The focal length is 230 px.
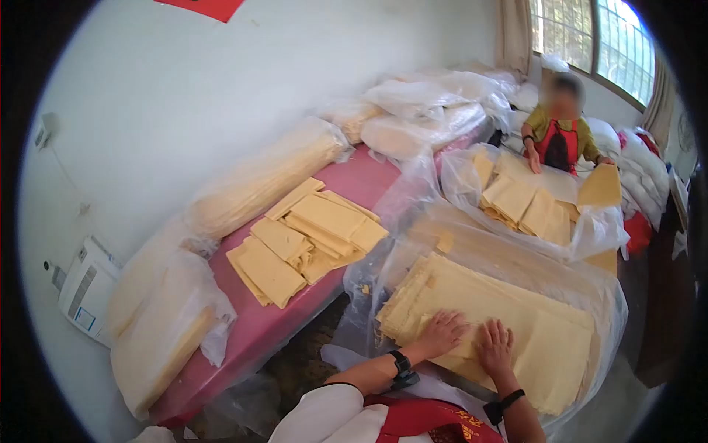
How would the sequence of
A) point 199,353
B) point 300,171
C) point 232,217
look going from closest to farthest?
point 199,353 → point 232,217 → point 300,171

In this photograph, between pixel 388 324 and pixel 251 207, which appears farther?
pixel 251 207

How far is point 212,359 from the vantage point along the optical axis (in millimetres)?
483

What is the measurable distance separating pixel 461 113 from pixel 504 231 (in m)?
0.650

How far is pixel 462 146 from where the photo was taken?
3.404ft

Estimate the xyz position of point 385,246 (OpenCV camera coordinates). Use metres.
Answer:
(0.084, 0.074, 0.773)

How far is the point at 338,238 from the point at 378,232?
119 millimetres

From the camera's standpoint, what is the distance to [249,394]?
713 millimetres

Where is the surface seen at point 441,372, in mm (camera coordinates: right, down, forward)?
(231, 425, 520)

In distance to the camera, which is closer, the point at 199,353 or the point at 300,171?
the point at 199,353

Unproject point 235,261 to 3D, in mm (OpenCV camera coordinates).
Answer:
(-436, 127, 686)

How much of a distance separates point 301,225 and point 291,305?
26.0 cm

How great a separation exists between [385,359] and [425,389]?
139 mm

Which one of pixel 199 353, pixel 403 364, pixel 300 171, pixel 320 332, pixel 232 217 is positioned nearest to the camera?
pixel 403 364

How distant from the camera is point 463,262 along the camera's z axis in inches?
29.40

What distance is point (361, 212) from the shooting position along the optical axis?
71.9cm

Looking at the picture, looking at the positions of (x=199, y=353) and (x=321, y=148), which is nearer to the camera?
(x=199, y=353)

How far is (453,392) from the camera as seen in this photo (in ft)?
1.322

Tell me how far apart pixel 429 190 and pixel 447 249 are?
0.725 ft

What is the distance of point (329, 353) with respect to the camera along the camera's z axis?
64.3 cm

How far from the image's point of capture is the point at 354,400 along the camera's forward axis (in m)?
0.307

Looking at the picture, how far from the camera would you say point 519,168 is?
3.066 ft

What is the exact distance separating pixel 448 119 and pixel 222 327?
4.013ft
